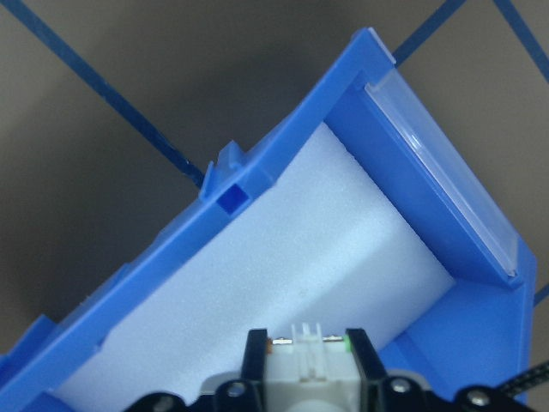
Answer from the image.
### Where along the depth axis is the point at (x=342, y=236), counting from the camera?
29.0 centimeters

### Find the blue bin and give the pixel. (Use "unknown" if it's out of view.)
(x=283, y=160)

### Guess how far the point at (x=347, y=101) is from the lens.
23.0 centimeters

